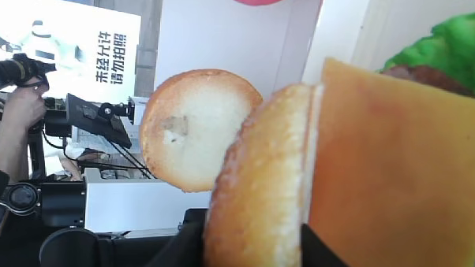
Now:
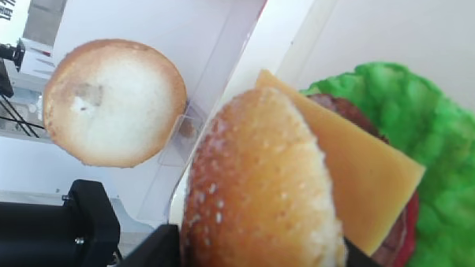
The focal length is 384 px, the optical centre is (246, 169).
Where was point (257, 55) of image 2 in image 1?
[326, 49]
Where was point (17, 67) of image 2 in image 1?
[131, 121]
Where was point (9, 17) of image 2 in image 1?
[121, 81]
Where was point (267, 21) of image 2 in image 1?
[330, 11]
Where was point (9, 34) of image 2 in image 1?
[122, 95]
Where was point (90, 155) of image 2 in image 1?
[187, 182]
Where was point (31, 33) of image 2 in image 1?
[141, 91]
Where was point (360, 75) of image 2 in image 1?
[440, 36]
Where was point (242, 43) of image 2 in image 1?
[309, 41]
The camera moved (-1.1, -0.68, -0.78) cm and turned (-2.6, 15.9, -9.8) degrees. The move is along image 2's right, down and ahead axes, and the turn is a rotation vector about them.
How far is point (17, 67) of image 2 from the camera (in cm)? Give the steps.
In image 1: (131, 121)
Lens distortion: small
With the camera's turn undone = (131, 121) rotated by (2.6, -15.9, 9.8) degrees = (13, 64)
Shift in x = 13 - 17 = -4 px, too small to triangulate
Estimated depth ≈ 102.1 cm
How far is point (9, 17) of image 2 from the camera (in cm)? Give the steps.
In image 1: (121, 81)
Lens distortion: small
With the camera's turn undone = (121, 81) rotated by (2.6, -15.9, 9.8) degrees = (8, 15)
Shift in y = 15 - 17 = -2 px, too small to triangulate
Estimated depth ≈ 230.1 cm
